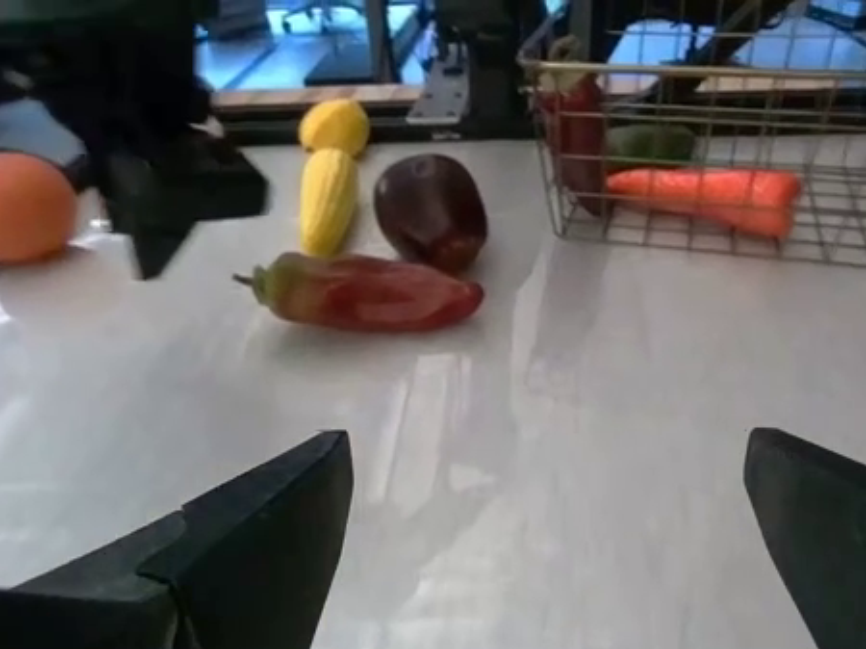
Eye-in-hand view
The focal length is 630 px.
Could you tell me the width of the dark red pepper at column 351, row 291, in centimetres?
It measures about 4.2 centimetres.
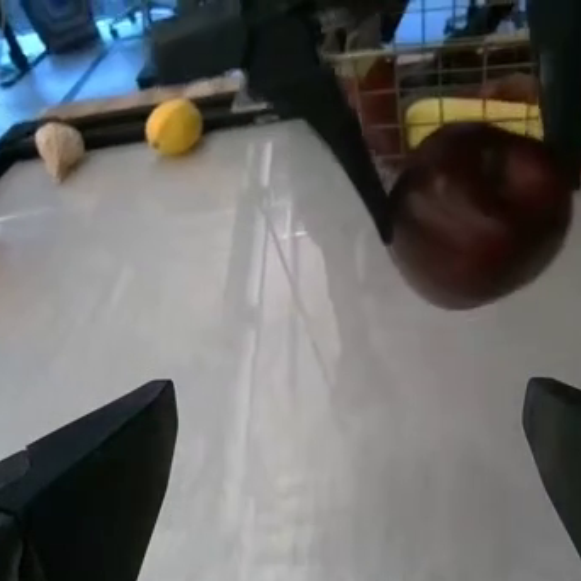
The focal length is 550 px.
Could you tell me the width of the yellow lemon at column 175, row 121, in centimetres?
It measures about 5.5 centimetres.
